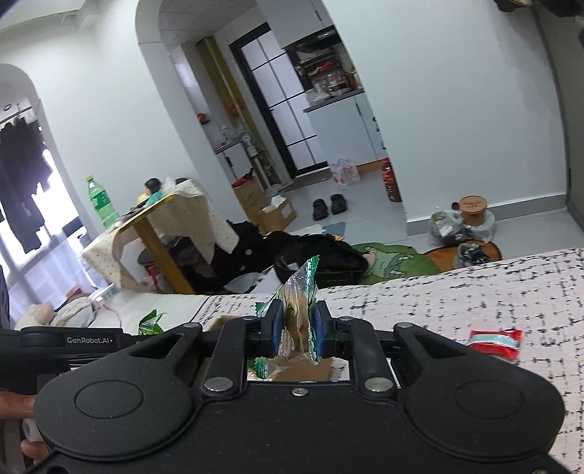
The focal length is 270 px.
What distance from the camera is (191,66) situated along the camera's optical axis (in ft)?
8.462

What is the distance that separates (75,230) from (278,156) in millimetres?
2563

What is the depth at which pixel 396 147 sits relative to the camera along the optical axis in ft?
3.780

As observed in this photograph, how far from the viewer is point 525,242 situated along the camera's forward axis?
89.2 centimetres

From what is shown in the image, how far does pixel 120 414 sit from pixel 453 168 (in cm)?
133.7

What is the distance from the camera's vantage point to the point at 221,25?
7.842 ft

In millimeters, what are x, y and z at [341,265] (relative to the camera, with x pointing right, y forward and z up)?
(174, 1136, -108)

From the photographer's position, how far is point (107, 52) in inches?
47.11

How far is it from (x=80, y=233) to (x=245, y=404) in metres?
3.104

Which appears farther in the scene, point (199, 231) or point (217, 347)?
point (199, 231)

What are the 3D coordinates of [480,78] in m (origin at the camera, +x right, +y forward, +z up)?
(0.757, 0.805, 0.681)

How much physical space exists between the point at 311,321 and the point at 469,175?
127.2 cm

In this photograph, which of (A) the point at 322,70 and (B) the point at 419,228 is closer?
(B) the point at 419,228

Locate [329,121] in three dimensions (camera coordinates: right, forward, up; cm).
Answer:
(27.2, 234.7, 109.6)

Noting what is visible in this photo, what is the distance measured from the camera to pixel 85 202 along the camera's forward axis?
52.84 inches

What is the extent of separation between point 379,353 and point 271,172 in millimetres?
3356

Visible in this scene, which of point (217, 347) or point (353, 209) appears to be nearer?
point (217, 347)

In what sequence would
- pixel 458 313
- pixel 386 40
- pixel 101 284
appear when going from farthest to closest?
pixel 101 284 → pixel 386 40 → pixel 458 313

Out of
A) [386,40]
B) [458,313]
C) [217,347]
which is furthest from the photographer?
[386,40]

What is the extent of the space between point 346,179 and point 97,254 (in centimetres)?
204.5

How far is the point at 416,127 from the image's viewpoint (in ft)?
3.470

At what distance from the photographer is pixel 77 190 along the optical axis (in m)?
1.295

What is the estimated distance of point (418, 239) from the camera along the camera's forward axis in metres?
1.284
